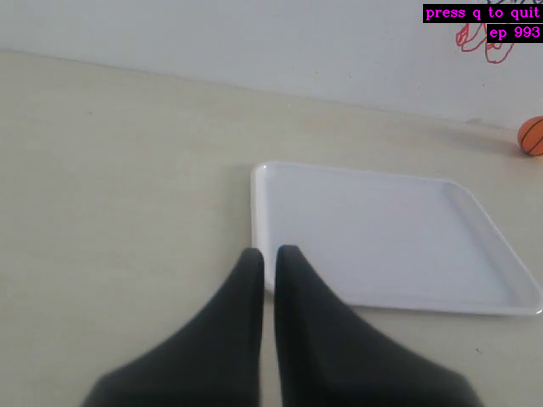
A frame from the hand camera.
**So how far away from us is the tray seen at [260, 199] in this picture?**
approx. 0.43 metres

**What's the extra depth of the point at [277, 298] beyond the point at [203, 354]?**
approx. 0.04 metres

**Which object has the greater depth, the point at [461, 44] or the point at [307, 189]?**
the point at [461, 44]

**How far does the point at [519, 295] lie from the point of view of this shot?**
approx. 0.38 metres

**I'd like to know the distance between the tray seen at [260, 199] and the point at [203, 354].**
approx. 0.37 metres

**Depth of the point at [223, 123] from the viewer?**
approx. 0.55 metres

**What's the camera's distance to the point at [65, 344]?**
approx. 0.27 metres

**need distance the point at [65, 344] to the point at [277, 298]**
approx. 0.23 metres

